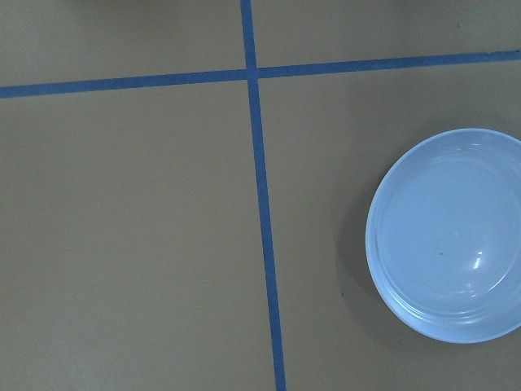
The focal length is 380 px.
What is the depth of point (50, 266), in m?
0.351
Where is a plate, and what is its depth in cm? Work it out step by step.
Pixel: (452, 237)
Edge pixels: (443, 133), (443, 340)
Apparent span = 340 - 133 = 207 px
Real span ~ 19.4 cm
Depth = focal length * real span / apparent span = 380 * 19.4 / 207 = 35.6 cm
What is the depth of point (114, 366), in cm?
36.0
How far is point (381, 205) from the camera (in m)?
0.360
